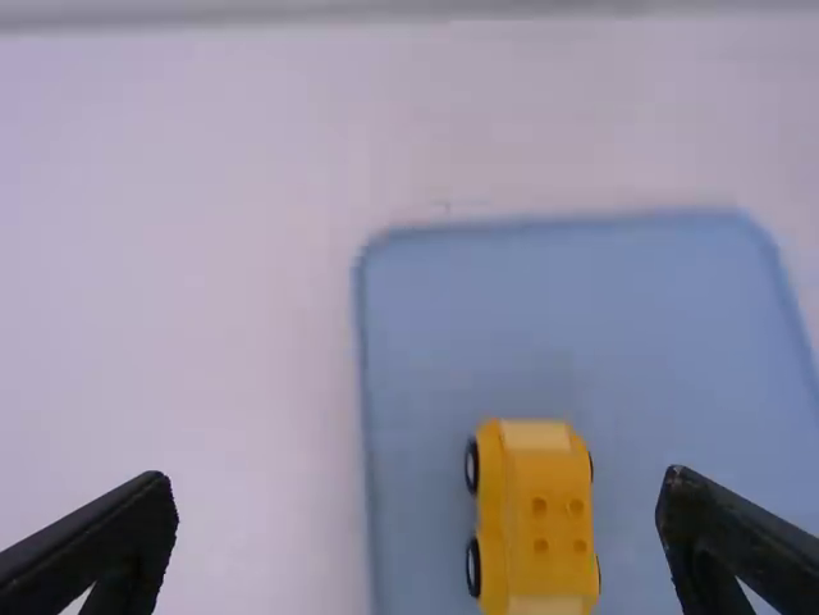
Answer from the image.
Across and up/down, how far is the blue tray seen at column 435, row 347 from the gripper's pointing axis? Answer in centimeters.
In the gripper's frame, pointing the fingers straight at the blue tray seen at column 435, row 347 calls for a shift of 1.2 cm right and 6.7 cm down.

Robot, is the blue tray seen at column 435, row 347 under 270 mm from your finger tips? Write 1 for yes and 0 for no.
1

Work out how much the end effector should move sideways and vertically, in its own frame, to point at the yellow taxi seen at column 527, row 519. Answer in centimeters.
To line the gripper up with the yellow taxi seen at column 527, row 519 in its own frame, it should move 4.4 cm right and 8.4 cm down.

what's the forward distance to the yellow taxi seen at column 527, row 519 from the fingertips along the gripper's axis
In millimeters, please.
70 mm ahead.

